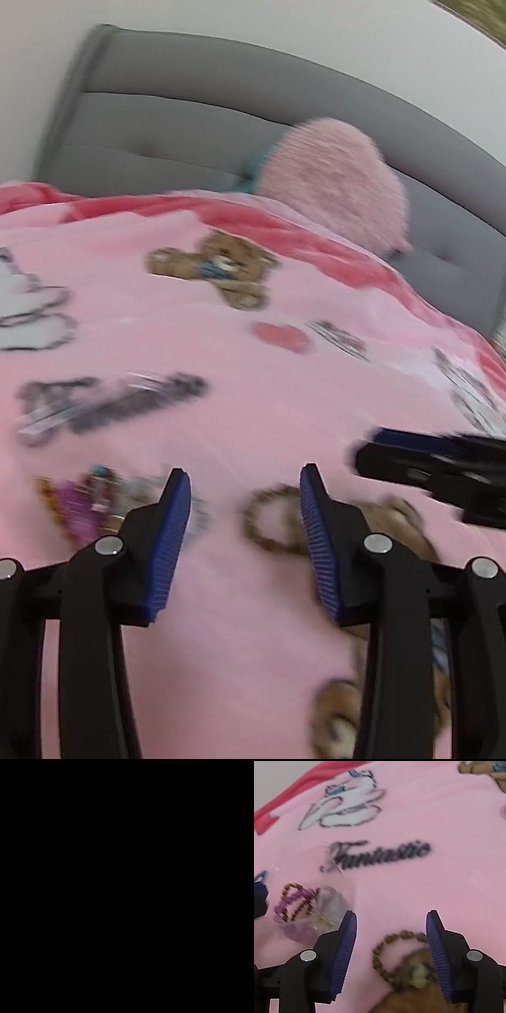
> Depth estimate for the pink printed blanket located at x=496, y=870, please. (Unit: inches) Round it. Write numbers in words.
Eight inches
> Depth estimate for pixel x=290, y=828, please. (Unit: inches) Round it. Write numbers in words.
Seventeen inches
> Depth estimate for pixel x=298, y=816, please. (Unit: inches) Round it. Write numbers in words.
Eighteen inches
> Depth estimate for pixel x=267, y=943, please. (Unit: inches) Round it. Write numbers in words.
Ten inches
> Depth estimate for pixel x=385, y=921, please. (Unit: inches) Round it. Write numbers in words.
Nine inches
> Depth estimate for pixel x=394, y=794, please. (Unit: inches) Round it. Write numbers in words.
Fifteen inches
